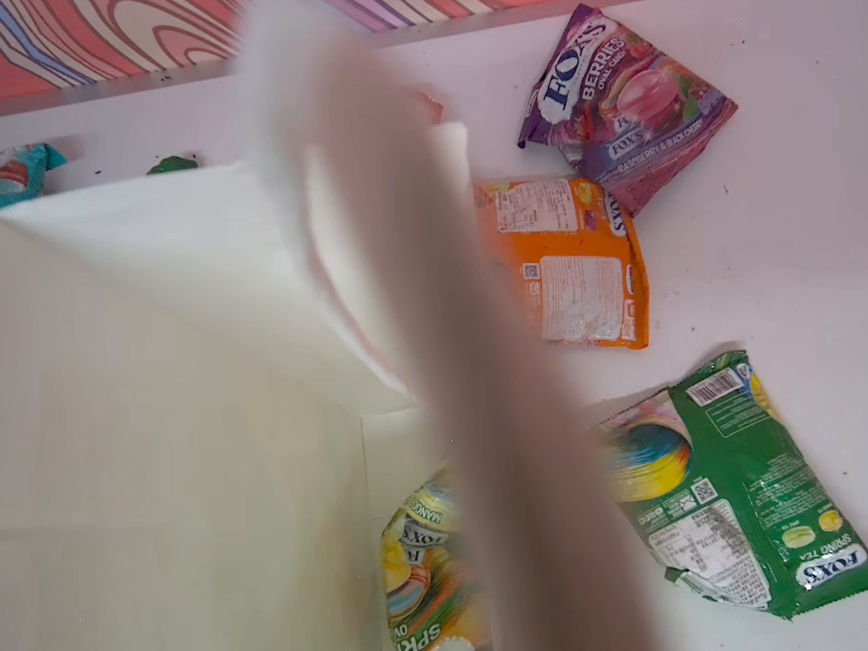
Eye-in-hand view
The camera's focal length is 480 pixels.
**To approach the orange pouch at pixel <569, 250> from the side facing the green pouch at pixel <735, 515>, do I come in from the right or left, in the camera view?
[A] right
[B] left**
A

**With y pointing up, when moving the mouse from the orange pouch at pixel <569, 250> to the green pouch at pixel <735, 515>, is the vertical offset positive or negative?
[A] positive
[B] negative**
B

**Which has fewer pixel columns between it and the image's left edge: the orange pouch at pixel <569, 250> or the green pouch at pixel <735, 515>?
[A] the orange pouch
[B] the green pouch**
A

